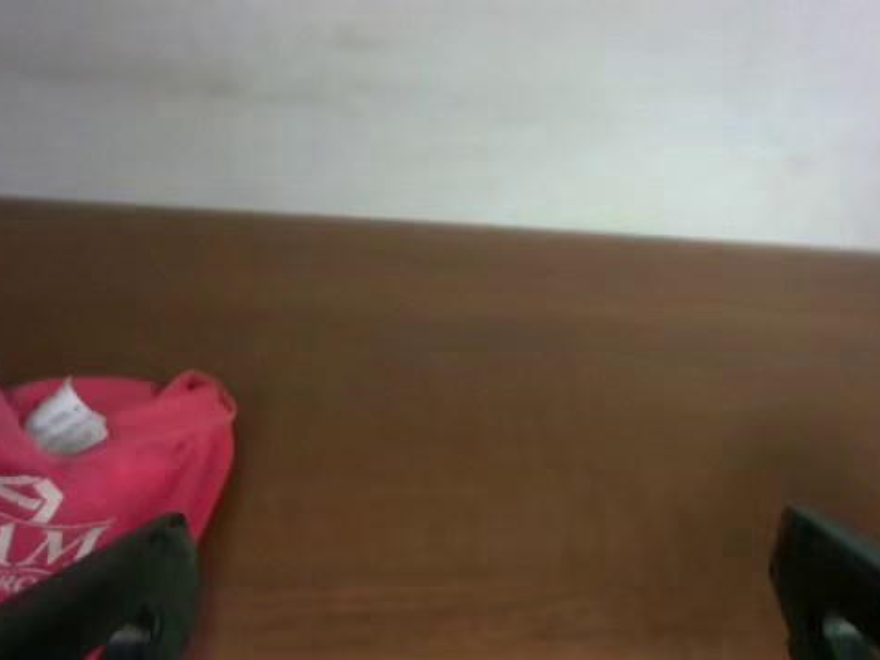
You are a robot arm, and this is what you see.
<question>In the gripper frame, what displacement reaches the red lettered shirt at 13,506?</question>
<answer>Left: 229 millimetres, down: 129 millimetres, forward: 147 millimetres.</answer>
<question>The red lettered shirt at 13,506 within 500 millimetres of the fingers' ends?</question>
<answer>Yes.</answer>
